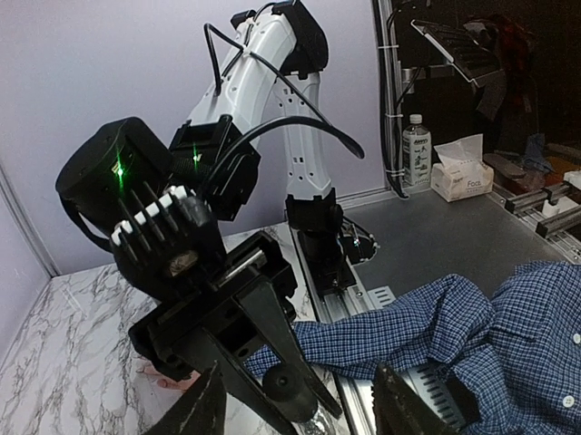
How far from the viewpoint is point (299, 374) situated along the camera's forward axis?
96 millimetres

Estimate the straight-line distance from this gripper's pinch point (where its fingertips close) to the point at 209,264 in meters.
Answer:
0.06

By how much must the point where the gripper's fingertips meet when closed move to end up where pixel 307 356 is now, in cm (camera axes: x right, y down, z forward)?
(1.3, 10.9, 25.7)

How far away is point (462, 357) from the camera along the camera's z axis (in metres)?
0.30

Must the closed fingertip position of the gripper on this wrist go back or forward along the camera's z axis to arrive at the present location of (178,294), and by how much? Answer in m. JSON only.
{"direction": "forward", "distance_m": 0.034}

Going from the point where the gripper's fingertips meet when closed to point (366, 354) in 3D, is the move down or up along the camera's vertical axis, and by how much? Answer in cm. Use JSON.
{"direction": "down", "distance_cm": 10.8}

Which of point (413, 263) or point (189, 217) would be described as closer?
point (189, 217)

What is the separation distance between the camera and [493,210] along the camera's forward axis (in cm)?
61.6

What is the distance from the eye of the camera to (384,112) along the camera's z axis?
2.208 feet

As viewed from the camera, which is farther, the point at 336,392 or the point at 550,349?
the point at 336,392

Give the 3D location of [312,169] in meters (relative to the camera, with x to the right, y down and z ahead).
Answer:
(0.025, -0.082, 0.455)

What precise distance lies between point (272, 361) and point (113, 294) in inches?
17.21

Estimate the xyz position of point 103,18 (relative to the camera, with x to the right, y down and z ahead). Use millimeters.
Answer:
(-413, -440, 465)

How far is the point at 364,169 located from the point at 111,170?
0.67 meters

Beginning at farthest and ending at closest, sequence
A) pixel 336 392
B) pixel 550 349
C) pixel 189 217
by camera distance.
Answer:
pixel 336 392, pixel 550 349, pixel 189 217

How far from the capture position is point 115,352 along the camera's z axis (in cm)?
44.3

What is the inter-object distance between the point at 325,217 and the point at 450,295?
0.23m

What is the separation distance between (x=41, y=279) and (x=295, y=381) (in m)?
0.93

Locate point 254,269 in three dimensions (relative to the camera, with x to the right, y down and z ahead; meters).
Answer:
(-0.022, 0.025, 0.163)

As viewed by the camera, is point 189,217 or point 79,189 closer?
point 189,217

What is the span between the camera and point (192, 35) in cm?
53.2

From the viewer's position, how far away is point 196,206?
93mm

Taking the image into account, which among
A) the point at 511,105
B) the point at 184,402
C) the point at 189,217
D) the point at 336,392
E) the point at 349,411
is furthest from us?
the point at 511,105

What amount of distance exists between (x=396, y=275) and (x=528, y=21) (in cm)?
158.6

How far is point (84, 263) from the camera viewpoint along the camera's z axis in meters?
0.74

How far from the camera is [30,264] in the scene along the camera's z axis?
24.88 inches

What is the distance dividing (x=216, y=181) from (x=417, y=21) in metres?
0.57
